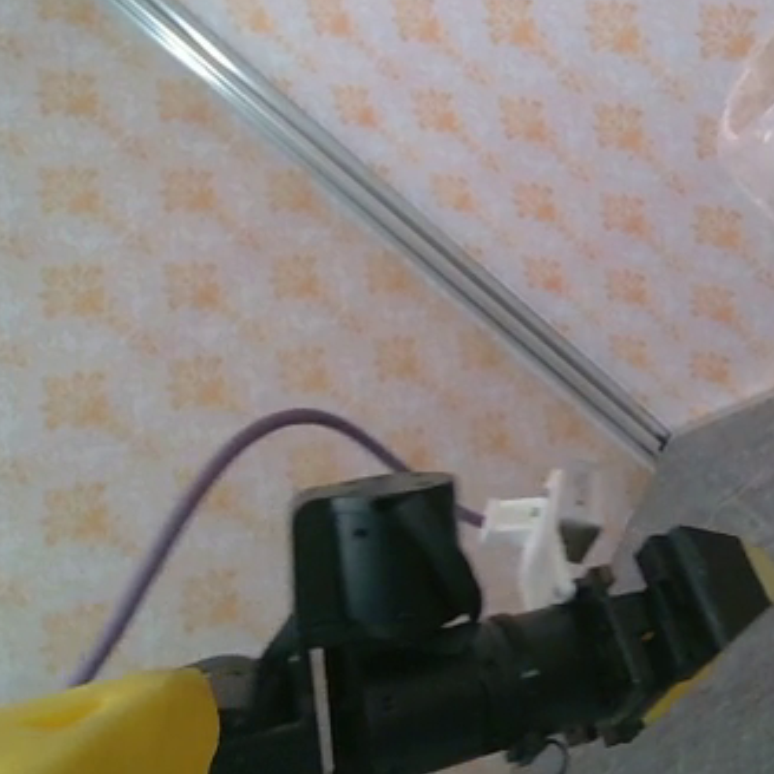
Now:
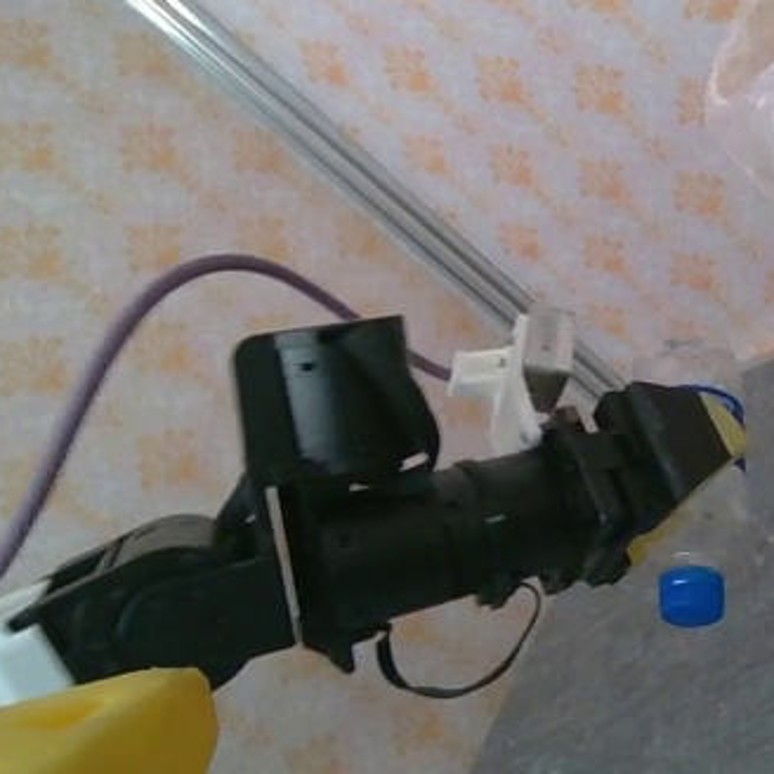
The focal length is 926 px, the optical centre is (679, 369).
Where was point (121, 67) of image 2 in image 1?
[163, 113]
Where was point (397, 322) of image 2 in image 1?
moved
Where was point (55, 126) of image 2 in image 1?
[100, 170]
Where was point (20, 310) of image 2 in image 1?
[65, 346]
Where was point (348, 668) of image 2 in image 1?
moved
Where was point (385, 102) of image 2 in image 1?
[414, 143]
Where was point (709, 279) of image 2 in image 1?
[729, 310]
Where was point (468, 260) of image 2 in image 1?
[493, 295]
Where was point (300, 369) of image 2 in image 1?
moved
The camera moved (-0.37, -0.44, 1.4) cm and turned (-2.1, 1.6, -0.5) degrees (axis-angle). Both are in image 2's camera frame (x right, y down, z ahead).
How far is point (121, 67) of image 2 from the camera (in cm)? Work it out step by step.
In image 1: (163, 113)
Lens distortion: small
Corrected for the turn = (163, 113) rotated by (2.1, -1.6, 0.5) degrees = (125, 67)
Disparity in x = 125 - 121 = 4 px, too small to triangulate
Depth by eye ≈ 81.9 cm
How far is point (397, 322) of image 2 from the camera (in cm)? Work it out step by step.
In image 1: it moved, so can't triangulate
Depth by eye ≈ 37.0 cm
